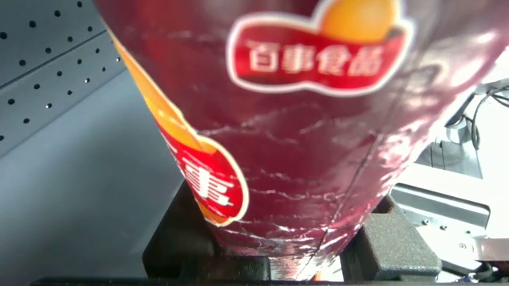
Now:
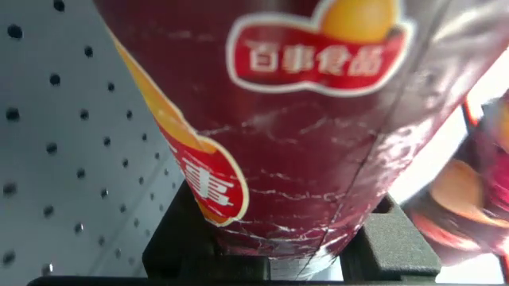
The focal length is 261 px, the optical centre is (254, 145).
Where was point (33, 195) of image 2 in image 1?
out of view
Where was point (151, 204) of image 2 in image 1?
[77, 67]
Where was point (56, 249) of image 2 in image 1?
out of view
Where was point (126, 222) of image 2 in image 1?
[50, 64]
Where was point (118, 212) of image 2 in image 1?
[44, 50]
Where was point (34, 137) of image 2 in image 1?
out of view
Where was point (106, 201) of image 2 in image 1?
[34, 32]
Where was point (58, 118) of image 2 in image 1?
out of view
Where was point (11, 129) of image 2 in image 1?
out of view
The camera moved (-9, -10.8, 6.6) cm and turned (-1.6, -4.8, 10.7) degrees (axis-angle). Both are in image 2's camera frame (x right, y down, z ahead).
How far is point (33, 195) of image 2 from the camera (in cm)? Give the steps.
In image 1: out of view, so can't triangulate
Estimated depth ≈ 12.9 cm
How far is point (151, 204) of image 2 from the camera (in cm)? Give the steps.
In image 1: (77, 67)
Lens distortion: small
Without the rotation = (77, 67) rotated by (1.6, 4.8, -10.7) degrees = (95, 94)
Parallax in y = 94 - 204 = -110 px
Pixels from centre = 94 - 145 = -51 px
Depth = (focal length × move down - pixels from centre × move ahead) / parallax = (261 × (-10.8) - (-51) × 6.6) / (-110) = (-2818.8 - (-336.6)) / (-110) = -2482.2 / (-110) = 22.6 cm
